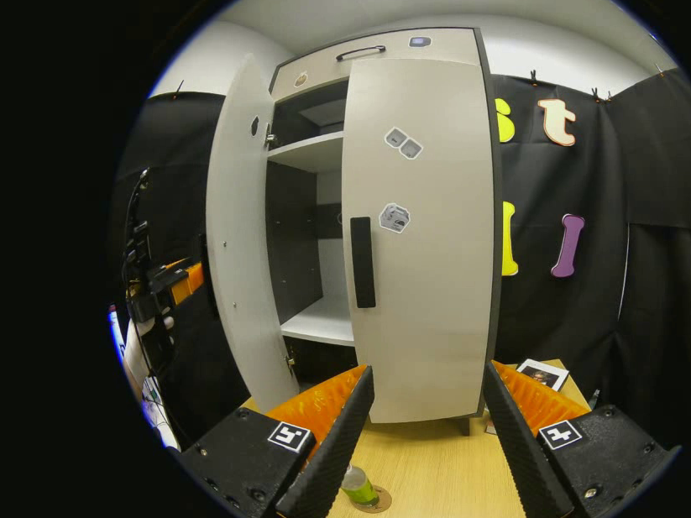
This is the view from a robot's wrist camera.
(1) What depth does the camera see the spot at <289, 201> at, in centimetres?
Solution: about 69.2 centimetres
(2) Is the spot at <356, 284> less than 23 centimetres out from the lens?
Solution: no
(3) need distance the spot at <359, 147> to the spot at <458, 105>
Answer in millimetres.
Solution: about 192 millimetres
